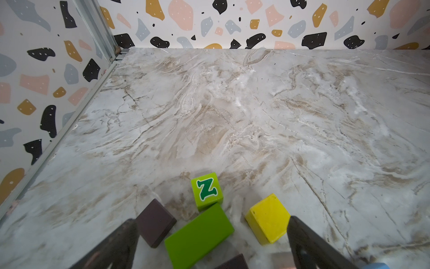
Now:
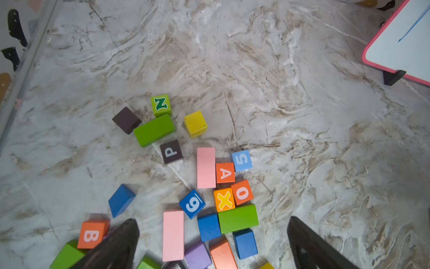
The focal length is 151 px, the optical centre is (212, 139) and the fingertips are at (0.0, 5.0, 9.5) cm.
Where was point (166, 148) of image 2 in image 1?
out of view
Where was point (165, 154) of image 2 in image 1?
out of view
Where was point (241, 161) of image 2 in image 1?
out of view
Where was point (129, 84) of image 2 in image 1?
[159, 164]
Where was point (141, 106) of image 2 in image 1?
[175, 193]
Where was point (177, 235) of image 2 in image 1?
out of view
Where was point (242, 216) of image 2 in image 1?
out of view
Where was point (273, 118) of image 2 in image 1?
[385, 189]
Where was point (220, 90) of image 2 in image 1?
[285, 156]
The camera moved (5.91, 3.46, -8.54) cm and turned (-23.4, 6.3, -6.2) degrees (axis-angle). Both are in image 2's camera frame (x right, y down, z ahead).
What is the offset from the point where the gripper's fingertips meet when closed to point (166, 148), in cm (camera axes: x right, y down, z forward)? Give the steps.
Same point in image 1: out of view, so can't triangulate
Estimated depth: about 23.7 cm
Right of the camera: about -7.2 cm
Down from the camera: about 1.2 cm
From the fingertips = (right, down, depth) - fingertips = (-7.2, 1.2, 23.7) - (0.0, 5.0, 9.5) = (-7.2, -3.8, 14.2) cm
Between the fingers? no
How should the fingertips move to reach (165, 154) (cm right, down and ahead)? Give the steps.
Same point in image 1: out of view, so can't triangulate
Estimated depth: about 23.5 cm
Right of the camera: about -7.2 cm
Down from the camera: about 2.1 cm
From the fingertips = (right, down, depth) - fingertips = (-7.2, 2.1, 23.5) - (0.0, 5.0, 9.5) = (-7.2, -2.9, 14.0) cm
Between the fingers? no
